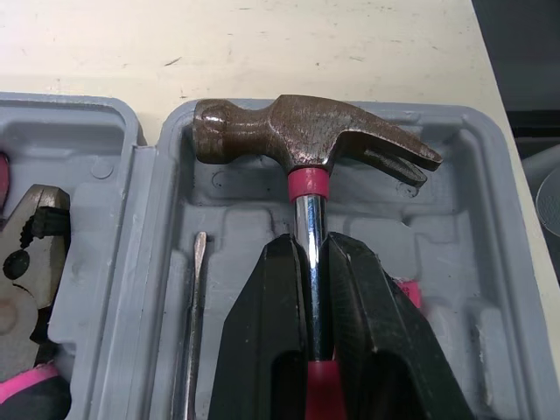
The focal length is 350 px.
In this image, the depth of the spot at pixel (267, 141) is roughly 106 millimetres.
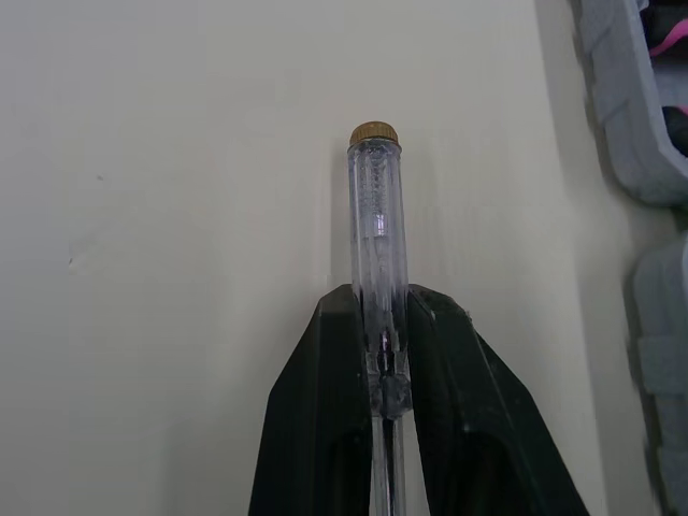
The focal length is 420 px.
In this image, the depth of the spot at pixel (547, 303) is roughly 110 millimetres.
